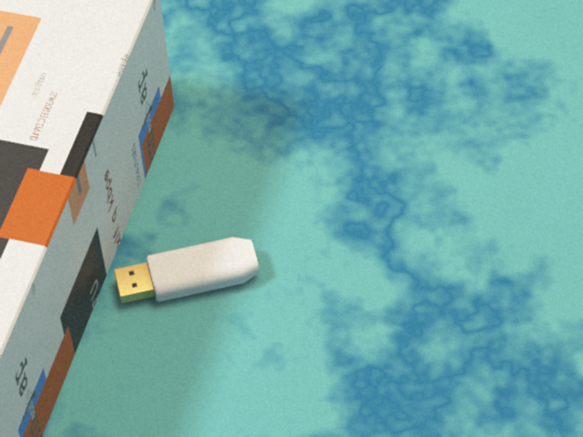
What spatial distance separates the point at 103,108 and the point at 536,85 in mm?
177

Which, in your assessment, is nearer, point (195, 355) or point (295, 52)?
point (195, 355)

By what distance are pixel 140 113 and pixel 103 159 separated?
0.128 ft

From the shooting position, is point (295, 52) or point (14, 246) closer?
point (14, 246)

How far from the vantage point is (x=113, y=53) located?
672 mm

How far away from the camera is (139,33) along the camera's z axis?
2.228ft

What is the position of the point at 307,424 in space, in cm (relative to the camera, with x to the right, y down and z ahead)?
(0.5, 6.9, 65.8)

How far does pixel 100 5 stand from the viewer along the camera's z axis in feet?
2.25

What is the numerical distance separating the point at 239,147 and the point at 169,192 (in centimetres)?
3.2

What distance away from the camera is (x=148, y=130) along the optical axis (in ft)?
2.34

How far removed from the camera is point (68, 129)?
2.140ft

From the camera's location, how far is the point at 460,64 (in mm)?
751

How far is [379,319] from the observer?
68.3 centimetres

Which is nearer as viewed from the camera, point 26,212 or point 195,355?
point 26,212

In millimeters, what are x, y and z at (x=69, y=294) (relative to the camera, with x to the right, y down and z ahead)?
(-74, 25, 658)

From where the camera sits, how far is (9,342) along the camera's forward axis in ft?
1.99

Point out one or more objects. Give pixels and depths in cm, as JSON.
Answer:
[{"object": "plug", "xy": [189, 270], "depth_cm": 68.6}]

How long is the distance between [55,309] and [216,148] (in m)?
0.11
